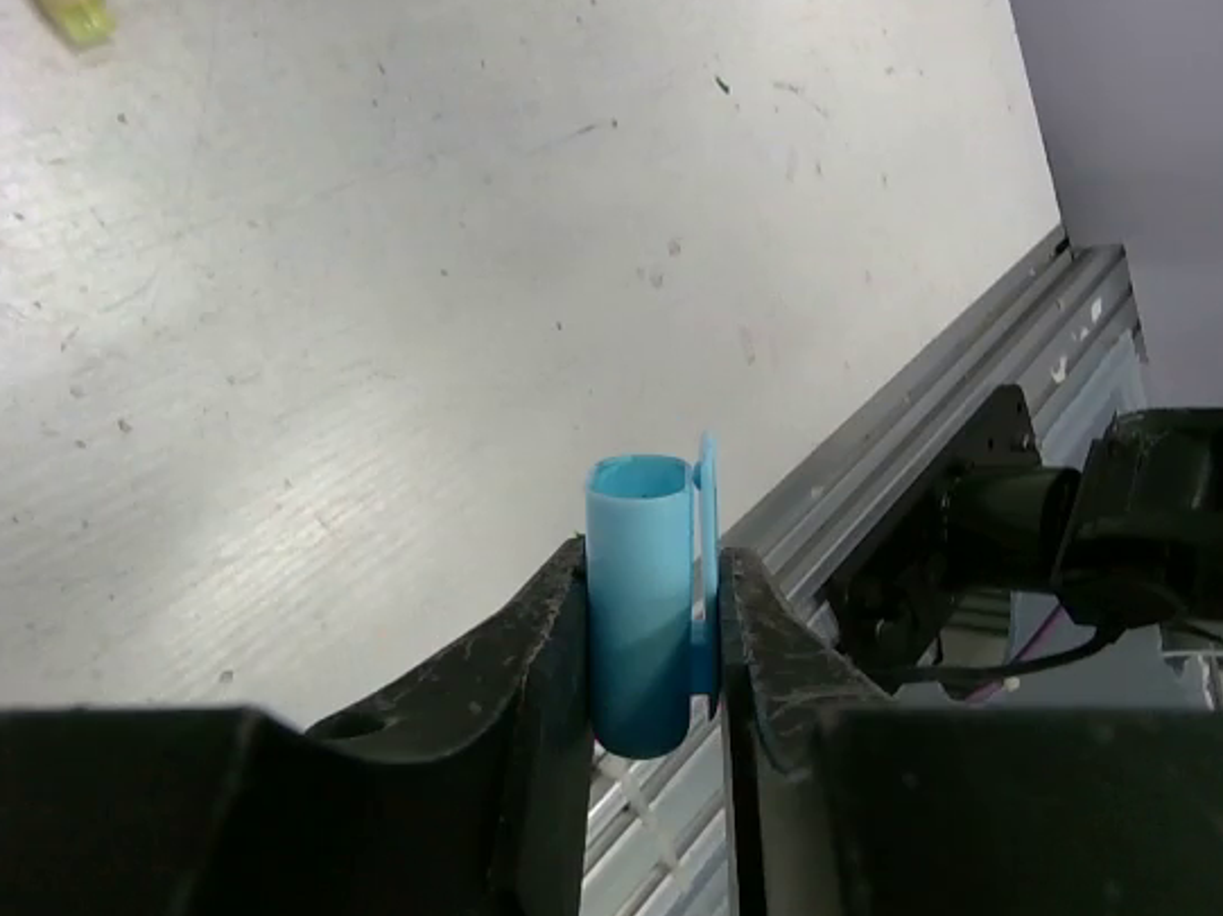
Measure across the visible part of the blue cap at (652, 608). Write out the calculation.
True size: about 4.3 cm
Edges: (652, 455), (652, 758)
Size in the image = 758 - 455 = 303 px
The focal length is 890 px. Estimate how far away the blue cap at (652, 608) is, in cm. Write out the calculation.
Depth = focal length * true size / size in the image = 890 * 4.3 / 303 = 12.6 cm
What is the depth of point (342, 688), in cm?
24.3
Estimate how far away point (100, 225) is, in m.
0.203
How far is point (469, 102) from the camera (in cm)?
27.0
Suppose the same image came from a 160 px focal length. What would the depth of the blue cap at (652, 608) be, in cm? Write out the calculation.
Depth = focal length * true size / size in the image = 160 * 4.3 / 303 = 2.3 cm
